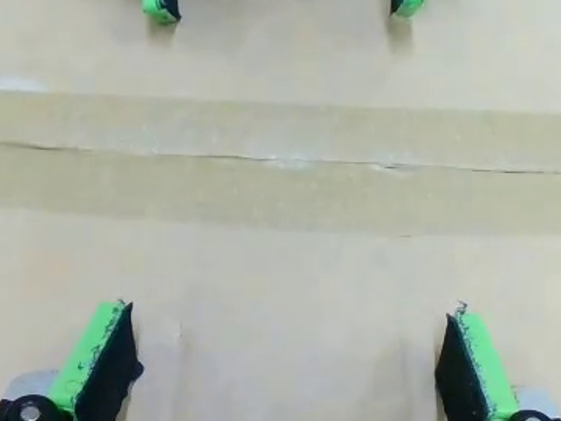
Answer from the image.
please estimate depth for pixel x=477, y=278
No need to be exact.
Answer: Around 0.16 m
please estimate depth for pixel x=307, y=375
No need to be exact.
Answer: Around 0.15 m
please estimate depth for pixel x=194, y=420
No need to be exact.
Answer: Around 0.14 m
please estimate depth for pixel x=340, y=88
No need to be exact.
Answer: Around 0.20 m
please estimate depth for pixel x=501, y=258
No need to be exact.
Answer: Around 0.17 m
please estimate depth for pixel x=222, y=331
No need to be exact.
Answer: Around 0.15 m
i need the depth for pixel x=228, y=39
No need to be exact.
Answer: Around 0.20 m
